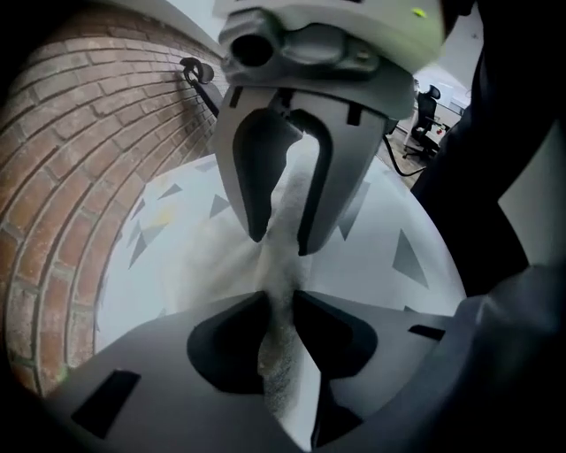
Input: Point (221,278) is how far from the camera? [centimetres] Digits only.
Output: 13.4
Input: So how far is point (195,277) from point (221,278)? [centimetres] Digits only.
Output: 3.5
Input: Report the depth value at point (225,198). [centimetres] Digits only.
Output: 20.3
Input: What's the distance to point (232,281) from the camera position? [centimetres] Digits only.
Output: 13.1
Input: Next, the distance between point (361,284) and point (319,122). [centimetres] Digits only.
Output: 14.0
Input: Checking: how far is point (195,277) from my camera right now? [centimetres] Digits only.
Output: 13.7
